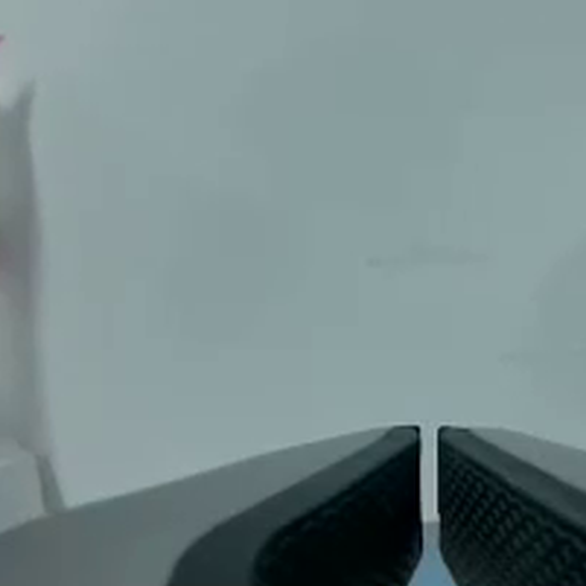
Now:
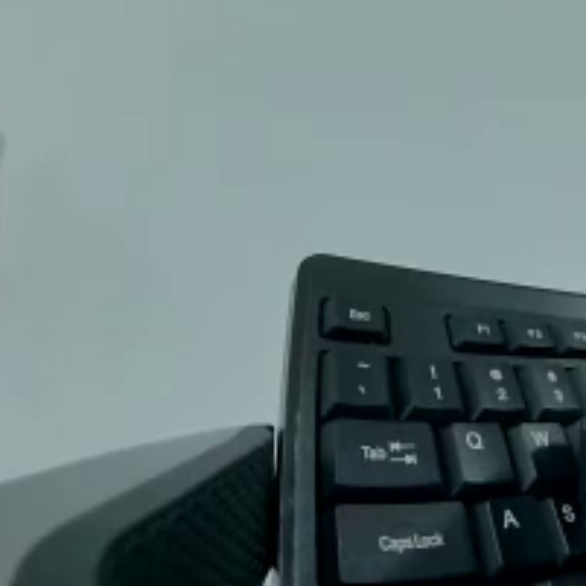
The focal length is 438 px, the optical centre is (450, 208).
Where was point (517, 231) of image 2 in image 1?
out of view
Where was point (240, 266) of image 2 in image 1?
[297, 146]
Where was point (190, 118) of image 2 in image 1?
[213, 4]
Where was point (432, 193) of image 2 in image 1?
[513, 16]
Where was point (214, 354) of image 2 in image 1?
[284, 254]
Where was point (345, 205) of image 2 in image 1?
[408, 49]
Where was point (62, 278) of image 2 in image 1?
[110, 210]
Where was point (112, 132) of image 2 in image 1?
[134, 46]
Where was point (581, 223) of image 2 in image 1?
out of view
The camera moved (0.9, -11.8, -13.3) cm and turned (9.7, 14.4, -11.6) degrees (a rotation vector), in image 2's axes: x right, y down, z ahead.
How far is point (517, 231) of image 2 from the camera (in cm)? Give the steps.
In image 1: out of view, so can't triangulate
Depth ≈ 72.1 cm
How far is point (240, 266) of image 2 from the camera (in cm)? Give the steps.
In image 1: (297, 146)
Lens distortion: too large to triangulate
Depth ≈ 56.0 cm
